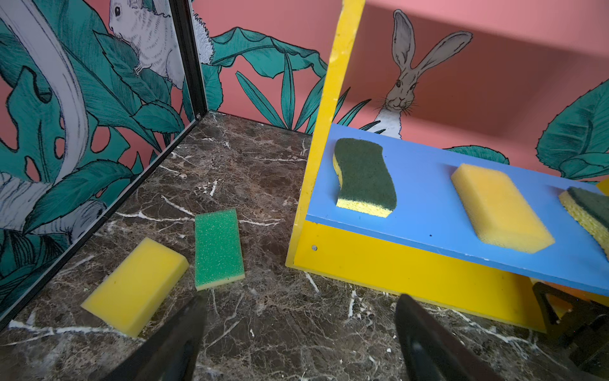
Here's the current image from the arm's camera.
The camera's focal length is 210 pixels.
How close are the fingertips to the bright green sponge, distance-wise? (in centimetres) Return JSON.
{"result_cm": 27.8}
